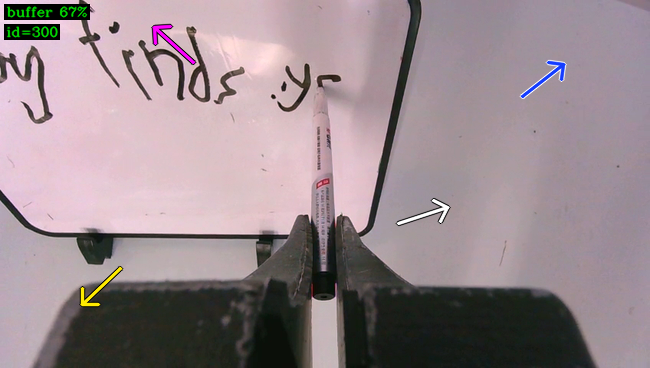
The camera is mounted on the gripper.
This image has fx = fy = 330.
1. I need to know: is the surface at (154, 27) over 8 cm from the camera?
yes
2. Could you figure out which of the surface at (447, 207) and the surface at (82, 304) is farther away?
the surface at (447, 207)
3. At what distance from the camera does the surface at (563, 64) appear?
35.1 cm
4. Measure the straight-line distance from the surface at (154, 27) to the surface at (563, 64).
39.1 cm
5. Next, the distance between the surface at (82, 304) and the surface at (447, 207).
32.6 cm
